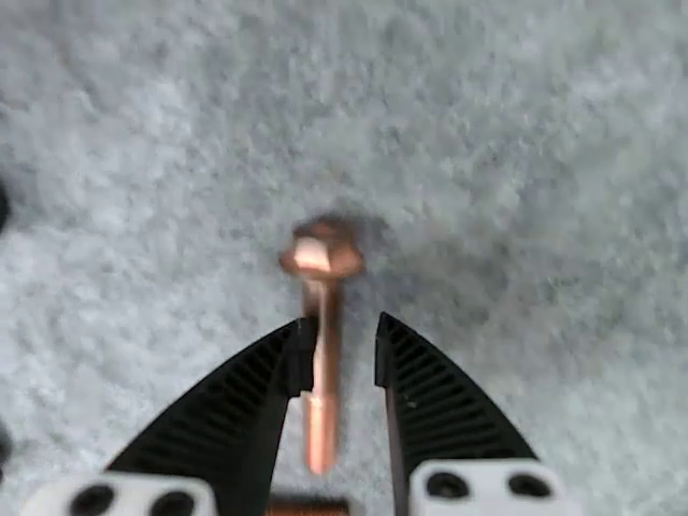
What distance separates the point at (x=669, y=314) from the camera?
Options: 88 mm | 130 mm | 192 mm | 283 mm
Answer:
130 mm
How far into the scene is the point at (x=393, y=188), counting from the camera?
Options: 28 mm | 120 mm | 13 mm | 58 mm
Answer:
120 mm
Can you tell if the point at (x=63, y=74) is more than 280 mm away from the camera?
Options: Yes | No
Answer:
No
Is the point at (x=213, y=478) nearer the camera than the point at (x=571, y=481) is?
Options: No | Yes
Answer:
Yes
I want to know how far the point at (x=154, y=362) is from the camera.
Options: 138 mm | 244 mm | 79 mm
Answer:
138 mm
Need depth of the point at (x=100, y=362) from the camera.
Options: 68 mm | 581 mm | 284 mm | 139 mm
Answer:
139 mm
